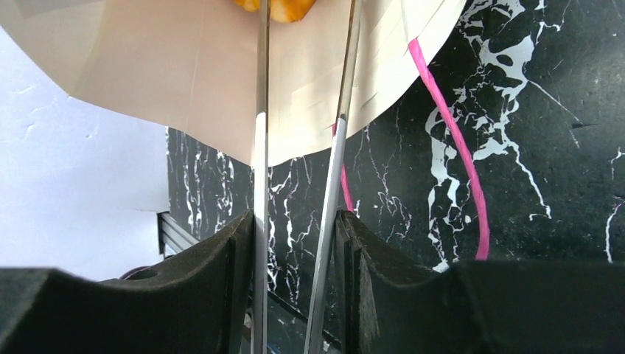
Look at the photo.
Give the horizontal offset in the image from the fingertips to the paper bag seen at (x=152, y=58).

8.3 centimetres left

What's the remaining forward stroke to the paper bag?

about 9.0 centimetres

